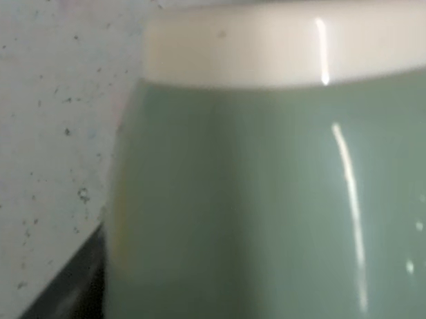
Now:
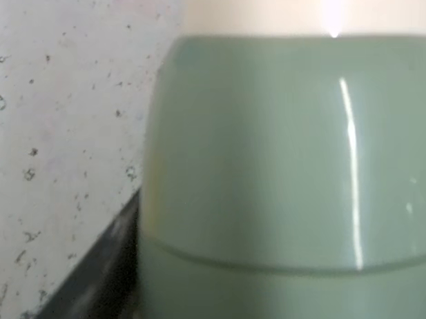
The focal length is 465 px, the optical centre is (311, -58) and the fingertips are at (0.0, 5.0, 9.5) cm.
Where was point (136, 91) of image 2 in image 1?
[86, 107]
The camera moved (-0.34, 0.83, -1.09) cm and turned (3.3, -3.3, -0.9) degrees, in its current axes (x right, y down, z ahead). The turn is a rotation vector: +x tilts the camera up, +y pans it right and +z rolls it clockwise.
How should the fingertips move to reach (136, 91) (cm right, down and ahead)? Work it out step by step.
In image 1: (86, 107)
Lens distortion: small
Without the rotation = (86, 107) rotated by (-3.3, 3.3, 0.9) degrees = (111, 130)
Disparity in y = 130 - 91 = 39 px
Pixels from centre = 130 - (-58) = 188 px
Depth = (focal length * move down - pixels from centre * move ahead) / disparity = (465 * 0.83 - 188 * (-1.09)) / 39 = (385.95 - (-204.92)) / 39 = 590.87 / 39 = 15.2 cm
Right of the camera ≈ -5.7 cm
Down from the camera ≈ 4.6 cm
Offset = (right, down, depth) - fingertips = (-5.7, 4.6, 15.2) - (0.0, 5.0, 9.5) = (-5.7, -0.4, 5.7) cm
Would the fingertips close on that exact spot? no
